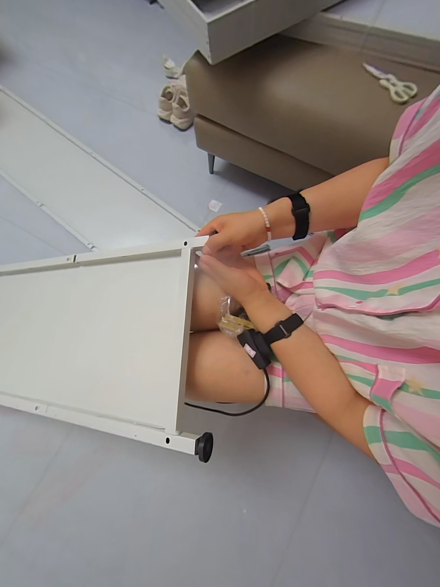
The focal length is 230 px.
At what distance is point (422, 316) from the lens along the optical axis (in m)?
0.20

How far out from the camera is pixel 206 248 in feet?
1.31

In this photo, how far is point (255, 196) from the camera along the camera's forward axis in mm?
1033

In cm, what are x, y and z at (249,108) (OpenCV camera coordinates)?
(8.8, -55.0, 69.6)

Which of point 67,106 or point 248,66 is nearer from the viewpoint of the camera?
point 248,66

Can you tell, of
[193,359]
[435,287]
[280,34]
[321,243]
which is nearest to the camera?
[435,287]

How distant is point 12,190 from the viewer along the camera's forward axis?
1.03m

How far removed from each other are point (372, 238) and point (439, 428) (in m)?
0.20

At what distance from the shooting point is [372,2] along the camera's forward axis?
67.5cm

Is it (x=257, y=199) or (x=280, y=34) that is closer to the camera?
(x=280, y=34)

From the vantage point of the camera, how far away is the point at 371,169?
14.52 inches

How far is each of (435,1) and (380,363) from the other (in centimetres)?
109.6

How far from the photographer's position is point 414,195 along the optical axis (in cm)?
23.2

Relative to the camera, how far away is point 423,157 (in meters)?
0.21

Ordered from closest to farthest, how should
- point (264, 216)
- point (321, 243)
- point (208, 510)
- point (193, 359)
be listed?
point (264, 216)
point (193, 359)
point (321, 243)
point (208, 510)

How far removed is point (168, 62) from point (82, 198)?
875 millimetres

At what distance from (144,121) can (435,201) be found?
4.195 ft

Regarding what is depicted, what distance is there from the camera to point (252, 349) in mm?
406

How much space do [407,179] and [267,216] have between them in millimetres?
185

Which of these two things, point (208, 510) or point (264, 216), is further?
point (208, 510)

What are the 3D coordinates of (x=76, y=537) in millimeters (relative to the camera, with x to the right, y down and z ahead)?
(-654, 1113, 1067)

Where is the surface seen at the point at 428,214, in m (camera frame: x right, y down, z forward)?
(0.203, -0.077, 0.228)

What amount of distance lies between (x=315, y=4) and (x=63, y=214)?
108.2cm
